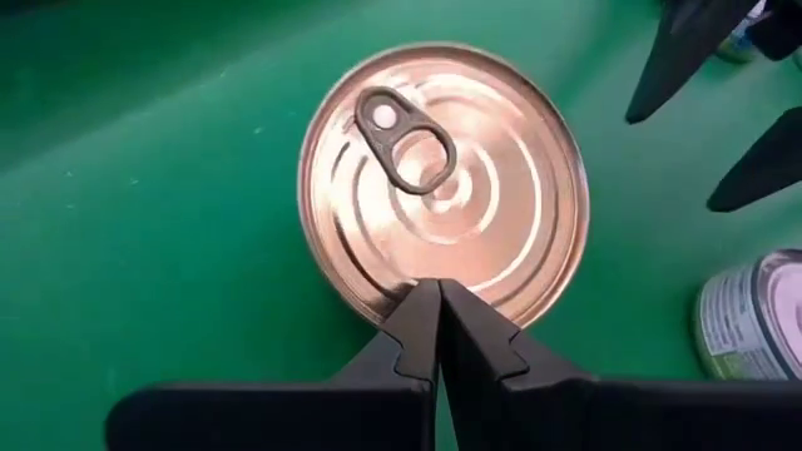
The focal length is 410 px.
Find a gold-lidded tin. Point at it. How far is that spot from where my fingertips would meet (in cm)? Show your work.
Where the fingertips would meet: pixel (441, 300), depth ≈ 11.0 cm
Gold-lidded tin: pixel (491, 232), depth ≈ 11.3 cm
Ahead = object depth - fingertip depth = 11.3 - 11.0 = 0.3 cm
Right of the fingertips ≈ 1.4 cm
Down from the fingertips ≈ -1.8 cm
Total distance = sqrt(ahead^2 + right^2 + down^2) = sqrt(0.3^2 + 1.4^2 + (-1.8)^2) = 2.3 cm
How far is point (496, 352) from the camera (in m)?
0.066
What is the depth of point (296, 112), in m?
0.169
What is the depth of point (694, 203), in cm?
21.4
